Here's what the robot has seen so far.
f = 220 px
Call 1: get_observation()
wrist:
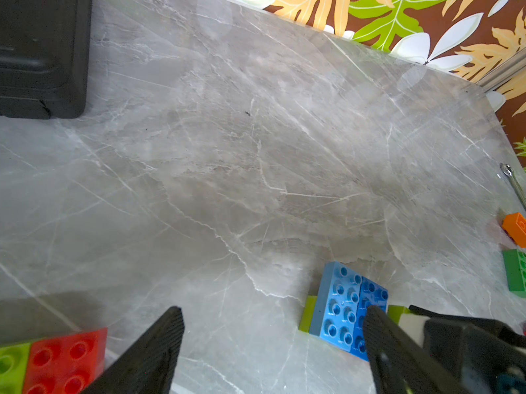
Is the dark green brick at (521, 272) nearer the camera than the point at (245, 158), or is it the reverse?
The point at (245, 158)
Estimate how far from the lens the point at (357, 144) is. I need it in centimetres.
32.8 cm
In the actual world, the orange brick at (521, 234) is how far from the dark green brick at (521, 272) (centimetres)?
7.5 cm
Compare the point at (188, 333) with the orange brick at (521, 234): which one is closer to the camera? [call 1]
The point at (188, 333)
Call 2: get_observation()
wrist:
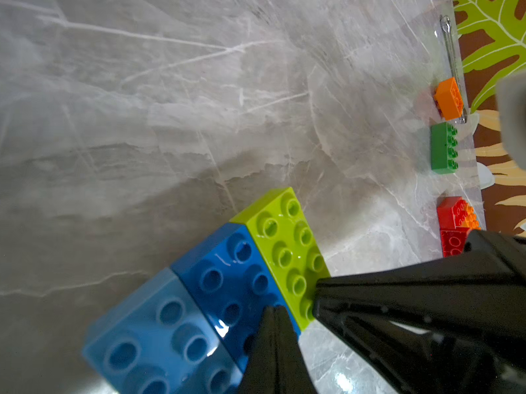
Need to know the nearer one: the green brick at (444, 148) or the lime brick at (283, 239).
The lime brick
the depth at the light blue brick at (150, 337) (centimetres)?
7.8 cm
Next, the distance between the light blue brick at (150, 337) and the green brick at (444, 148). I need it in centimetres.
38.7 cm
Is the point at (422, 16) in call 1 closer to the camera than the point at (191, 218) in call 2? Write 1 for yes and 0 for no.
0
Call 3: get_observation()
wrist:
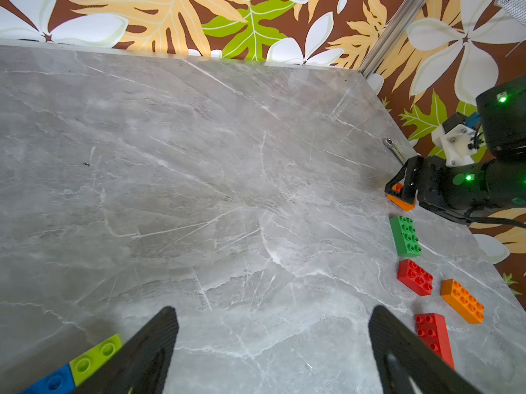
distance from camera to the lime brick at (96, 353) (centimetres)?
18.0 cm
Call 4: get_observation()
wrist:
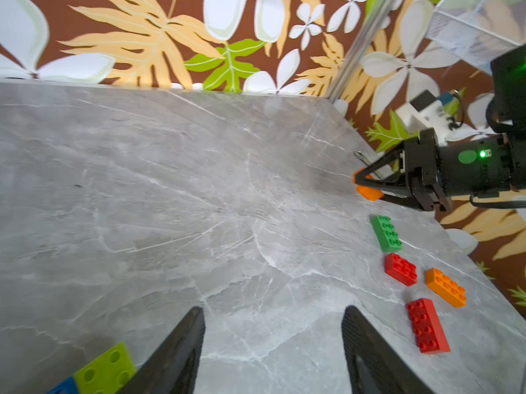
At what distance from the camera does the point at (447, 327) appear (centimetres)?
35.3 cm
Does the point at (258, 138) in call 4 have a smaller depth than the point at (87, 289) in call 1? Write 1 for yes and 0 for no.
0
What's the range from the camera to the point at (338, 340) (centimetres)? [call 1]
18.5 cm
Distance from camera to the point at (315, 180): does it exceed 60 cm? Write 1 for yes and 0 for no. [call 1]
0
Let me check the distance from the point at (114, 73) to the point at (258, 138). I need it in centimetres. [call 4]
28.9 cm
